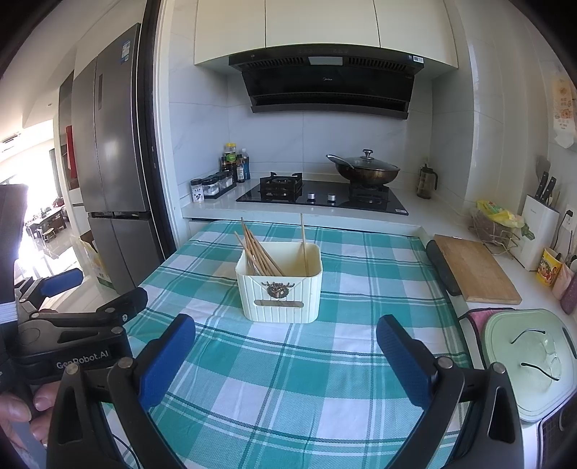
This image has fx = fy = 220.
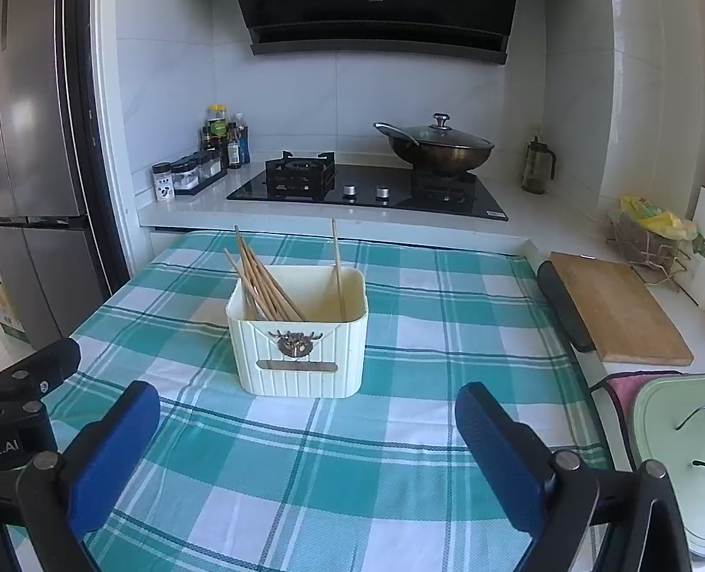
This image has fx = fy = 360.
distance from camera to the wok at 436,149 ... 0.878 meters
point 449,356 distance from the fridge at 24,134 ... 1.327 meters
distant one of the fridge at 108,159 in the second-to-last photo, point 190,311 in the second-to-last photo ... The fridge at 108,159 in the second-to-last photo
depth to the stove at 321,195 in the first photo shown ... 1.014 meters
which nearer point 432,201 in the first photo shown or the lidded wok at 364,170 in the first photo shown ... The lidded wok at 364,170 in the first photo shown
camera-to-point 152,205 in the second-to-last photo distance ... 0.899 meters
